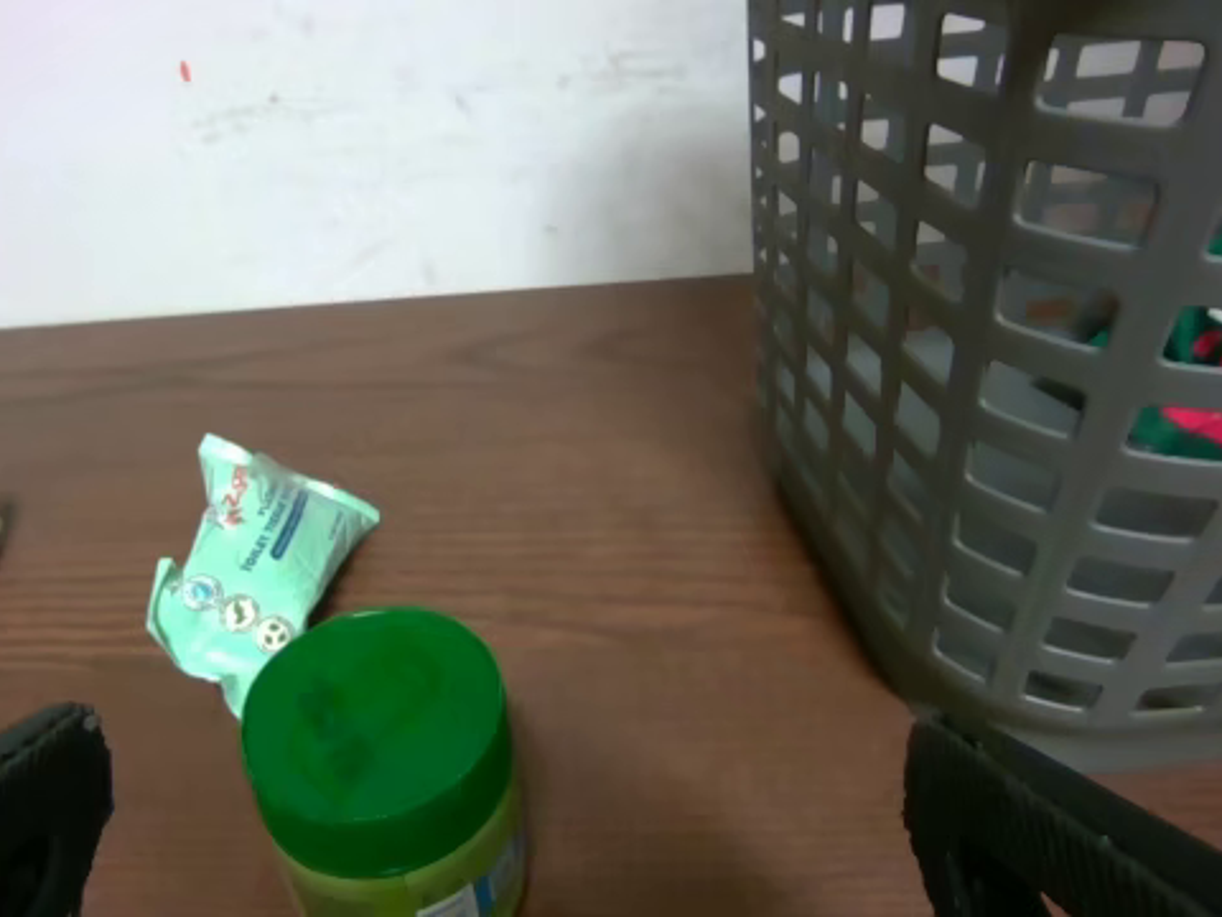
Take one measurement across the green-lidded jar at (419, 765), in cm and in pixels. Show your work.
Actual size ≈ 6.2 cm
Edges: (253, 787), (513, 754)
Apparent size = √((513 - 253)² + (787 - 754)²) = 262 px
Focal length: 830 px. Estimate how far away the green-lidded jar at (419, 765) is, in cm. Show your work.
Distance from the camera = focal length × actual size / apparent size = 830 × 6.2 / 262 = 19.6 cm
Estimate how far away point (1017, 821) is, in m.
0.073
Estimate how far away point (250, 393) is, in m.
0.518
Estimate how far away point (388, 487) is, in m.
0.423
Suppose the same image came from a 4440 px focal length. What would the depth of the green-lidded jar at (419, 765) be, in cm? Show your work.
Distance from the camera = focal length × actual size / apparent size = 4440 × 6.2 / 262 = 105.1 cm
